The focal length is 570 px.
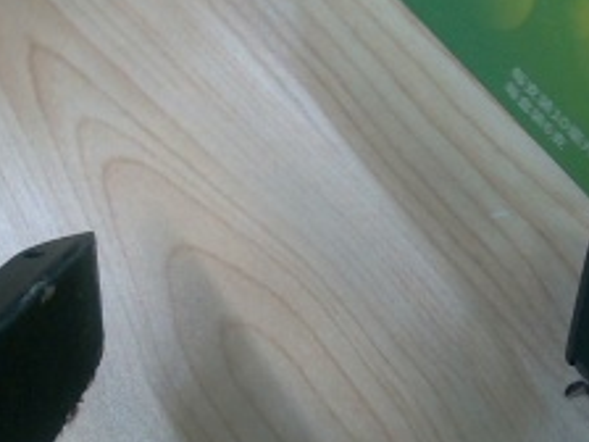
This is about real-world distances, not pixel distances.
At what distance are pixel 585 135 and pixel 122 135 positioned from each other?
0.345 feet

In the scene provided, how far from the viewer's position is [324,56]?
0.148m

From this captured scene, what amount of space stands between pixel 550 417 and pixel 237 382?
6.2cm

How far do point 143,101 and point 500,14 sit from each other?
86 mm

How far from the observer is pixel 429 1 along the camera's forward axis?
0.141 metres

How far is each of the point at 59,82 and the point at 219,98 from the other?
0.044m

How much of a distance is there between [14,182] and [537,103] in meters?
0.124

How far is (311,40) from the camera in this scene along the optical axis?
0.492ft

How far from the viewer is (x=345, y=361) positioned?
117 millimetres

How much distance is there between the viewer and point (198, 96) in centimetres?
14.6

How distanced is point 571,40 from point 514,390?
6.7 cm

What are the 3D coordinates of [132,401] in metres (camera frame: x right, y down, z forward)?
(-0.034, 0.038, 0.117)

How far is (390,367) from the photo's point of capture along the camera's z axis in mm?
116

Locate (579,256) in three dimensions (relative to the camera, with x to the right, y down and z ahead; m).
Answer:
(0.060, 0.008, 0.123)

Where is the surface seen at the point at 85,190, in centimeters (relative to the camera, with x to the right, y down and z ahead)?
(-5.1, -0.7, 13.8)

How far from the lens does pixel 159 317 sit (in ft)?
0.405

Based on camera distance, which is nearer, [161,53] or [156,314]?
[156,314]

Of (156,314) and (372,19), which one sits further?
(372,19)

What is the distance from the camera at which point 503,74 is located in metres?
0.131

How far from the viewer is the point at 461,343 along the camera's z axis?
117 millimetres

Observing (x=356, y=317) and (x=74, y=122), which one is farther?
(x=74, y=122)
